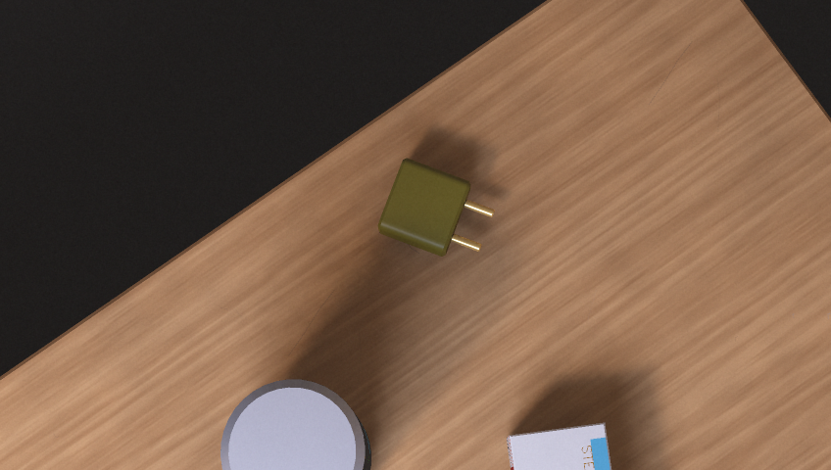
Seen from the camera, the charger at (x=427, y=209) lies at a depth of 105.4 cm.
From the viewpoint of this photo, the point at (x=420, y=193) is 105.5 cm away.
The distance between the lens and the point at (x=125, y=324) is 107.2 cm.
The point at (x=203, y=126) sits 196.7 cm from the camera.
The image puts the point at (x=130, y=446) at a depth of 106.4 cm.
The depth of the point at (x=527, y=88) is 108.8 cm.
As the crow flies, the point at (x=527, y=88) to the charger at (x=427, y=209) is 8.9 cm.
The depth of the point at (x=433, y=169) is 105.8 cm.
